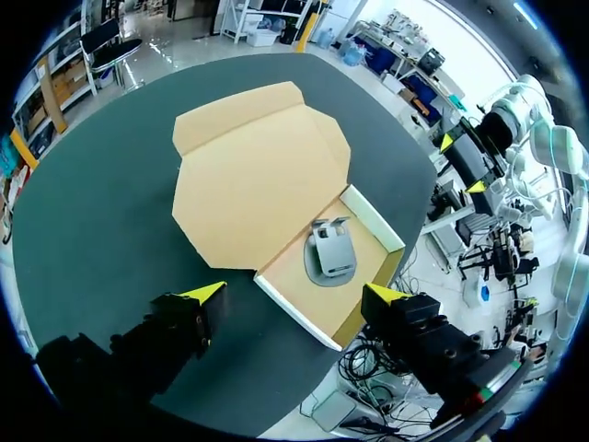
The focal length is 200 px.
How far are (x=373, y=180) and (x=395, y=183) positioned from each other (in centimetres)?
7.3

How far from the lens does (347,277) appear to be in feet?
0.876

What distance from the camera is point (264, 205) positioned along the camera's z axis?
8.03 inches

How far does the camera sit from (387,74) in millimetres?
2684

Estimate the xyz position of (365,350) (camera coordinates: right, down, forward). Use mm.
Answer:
(387, 746, 841)

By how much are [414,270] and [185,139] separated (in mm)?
1706

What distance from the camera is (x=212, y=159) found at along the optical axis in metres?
0.173

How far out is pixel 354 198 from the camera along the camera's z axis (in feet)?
0.976

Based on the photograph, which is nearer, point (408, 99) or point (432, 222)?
point (432, 222)

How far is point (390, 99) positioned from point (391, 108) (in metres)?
0.373

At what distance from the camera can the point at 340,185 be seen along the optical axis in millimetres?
280

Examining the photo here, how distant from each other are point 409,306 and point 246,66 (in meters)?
0.593

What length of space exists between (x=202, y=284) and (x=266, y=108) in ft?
0.747

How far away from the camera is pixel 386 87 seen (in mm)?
2883

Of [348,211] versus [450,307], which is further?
[450,307]

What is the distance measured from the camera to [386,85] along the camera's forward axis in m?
2.849

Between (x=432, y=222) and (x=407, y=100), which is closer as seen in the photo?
(x=432, y=222)

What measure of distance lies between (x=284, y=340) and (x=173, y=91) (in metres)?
0.510

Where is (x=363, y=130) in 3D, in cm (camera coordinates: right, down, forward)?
(17.2, -21.8, 43.9)

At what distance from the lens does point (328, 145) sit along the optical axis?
266 millimetres

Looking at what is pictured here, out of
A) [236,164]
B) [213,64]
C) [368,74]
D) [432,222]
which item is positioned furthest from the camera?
[368,74]

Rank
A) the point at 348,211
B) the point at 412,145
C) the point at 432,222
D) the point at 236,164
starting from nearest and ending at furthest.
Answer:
the point at 236,164, the point at 348,211, the point at 412,145, the point at 432,222

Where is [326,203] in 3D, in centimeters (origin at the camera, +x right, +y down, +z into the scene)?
(4.1, -1.8, 26.2)
